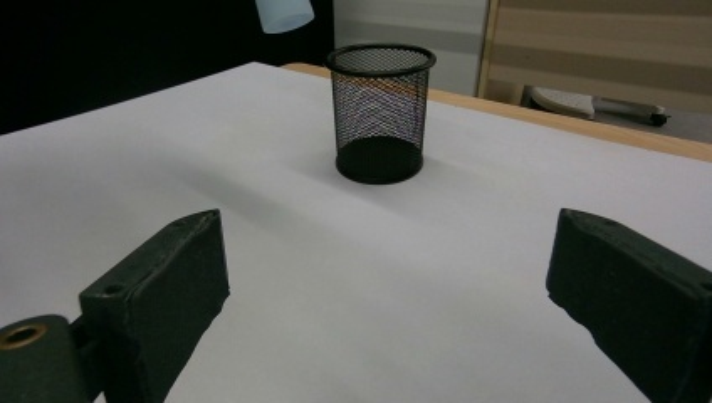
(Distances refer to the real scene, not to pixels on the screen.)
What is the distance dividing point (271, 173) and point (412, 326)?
203 millimetres

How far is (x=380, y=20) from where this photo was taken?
1.594 meters

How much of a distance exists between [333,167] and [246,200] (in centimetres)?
8.8

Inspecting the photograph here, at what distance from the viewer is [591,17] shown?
1154 millimetres

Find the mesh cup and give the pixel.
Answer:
[380, 108]

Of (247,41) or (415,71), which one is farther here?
(247,41)

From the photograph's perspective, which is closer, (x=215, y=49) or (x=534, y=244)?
(x=534, y=244)

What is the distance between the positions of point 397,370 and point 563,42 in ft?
4.633

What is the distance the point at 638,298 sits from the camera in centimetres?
6.9

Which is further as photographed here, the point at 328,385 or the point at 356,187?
the point at 356,187

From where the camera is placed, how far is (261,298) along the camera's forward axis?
0.727 feet

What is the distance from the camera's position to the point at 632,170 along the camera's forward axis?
32.1cm

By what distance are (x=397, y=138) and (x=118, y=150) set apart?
30.8 cm

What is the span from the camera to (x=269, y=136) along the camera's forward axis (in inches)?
16.15

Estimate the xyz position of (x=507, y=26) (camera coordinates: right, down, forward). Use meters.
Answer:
(0.556, -0.638, 1.323)

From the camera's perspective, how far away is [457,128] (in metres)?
0.406

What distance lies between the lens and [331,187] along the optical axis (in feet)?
1.048

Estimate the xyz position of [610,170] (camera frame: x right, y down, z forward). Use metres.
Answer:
(0.226, -0.027, 0.321)
